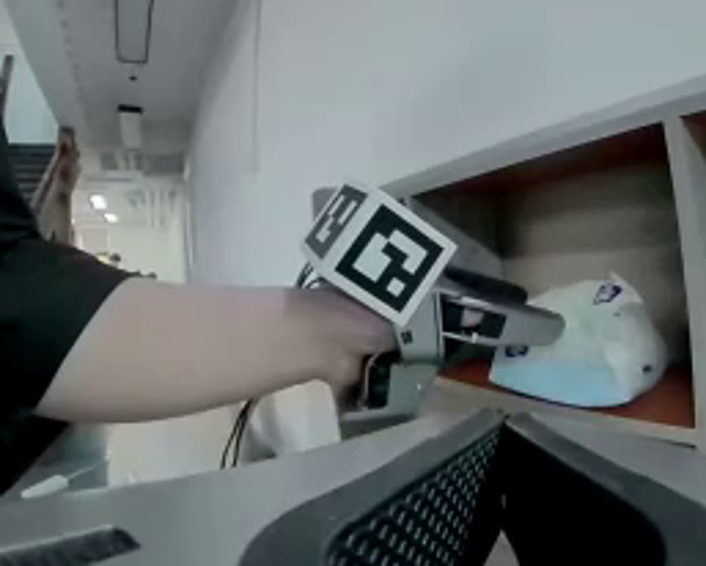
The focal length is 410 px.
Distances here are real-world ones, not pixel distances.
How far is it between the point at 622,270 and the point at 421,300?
0.773 feet

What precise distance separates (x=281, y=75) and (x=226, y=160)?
982 mm

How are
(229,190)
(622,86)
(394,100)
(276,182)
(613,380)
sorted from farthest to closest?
(229,190) > (276,182) > (394,100) > (622,86) > (613,380)

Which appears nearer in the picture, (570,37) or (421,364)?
(421,364)

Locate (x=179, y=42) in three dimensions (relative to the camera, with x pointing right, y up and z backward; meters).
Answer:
(-1.308, 1.579, -2.699)

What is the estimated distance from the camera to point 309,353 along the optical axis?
11.65 inches

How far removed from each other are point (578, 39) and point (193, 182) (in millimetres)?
3774

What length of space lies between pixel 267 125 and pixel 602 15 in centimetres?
131.3

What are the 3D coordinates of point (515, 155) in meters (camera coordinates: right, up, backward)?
(0.128, 0.103, -0.308)

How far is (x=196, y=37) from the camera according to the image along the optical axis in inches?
104.12

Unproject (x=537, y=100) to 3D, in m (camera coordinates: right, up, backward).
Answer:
(0.208, 0.215, -0.422)

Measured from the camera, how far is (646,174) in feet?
1.030

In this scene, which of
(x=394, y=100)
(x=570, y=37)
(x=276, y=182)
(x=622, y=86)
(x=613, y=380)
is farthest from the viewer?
(x=276, y=182)

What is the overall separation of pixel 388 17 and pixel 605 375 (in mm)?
740

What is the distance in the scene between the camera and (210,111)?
283.9 cm

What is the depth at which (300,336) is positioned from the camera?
0.292 meters

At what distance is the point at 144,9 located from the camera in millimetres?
1861

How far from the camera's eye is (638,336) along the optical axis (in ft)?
0.850

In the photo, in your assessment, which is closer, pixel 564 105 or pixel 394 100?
pixel 564 105

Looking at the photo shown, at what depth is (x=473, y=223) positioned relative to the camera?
1.616 feet

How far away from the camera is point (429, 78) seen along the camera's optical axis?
0.607 meters

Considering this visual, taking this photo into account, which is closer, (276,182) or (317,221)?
(317,221)

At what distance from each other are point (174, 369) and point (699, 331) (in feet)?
1.065
